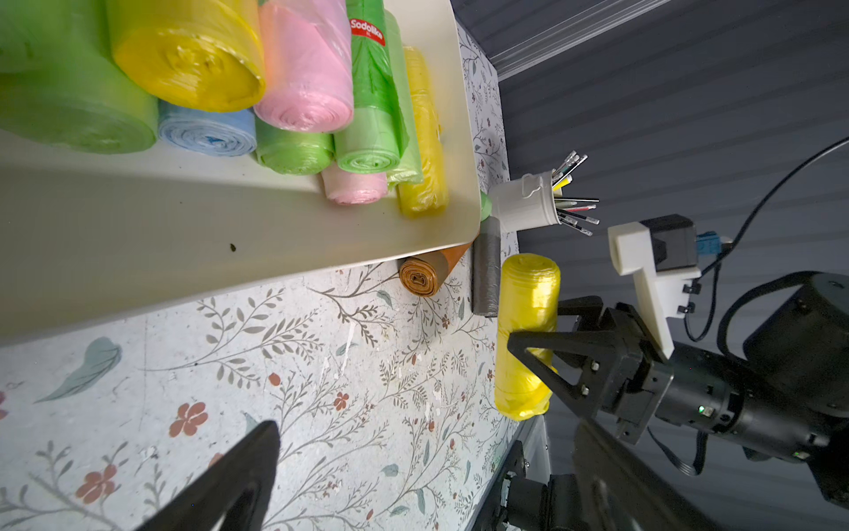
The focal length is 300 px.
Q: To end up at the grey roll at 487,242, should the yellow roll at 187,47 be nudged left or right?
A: right
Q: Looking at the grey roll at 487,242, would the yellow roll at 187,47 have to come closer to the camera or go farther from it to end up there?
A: farther
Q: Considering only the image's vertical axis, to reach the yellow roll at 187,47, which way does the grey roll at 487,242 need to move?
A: up
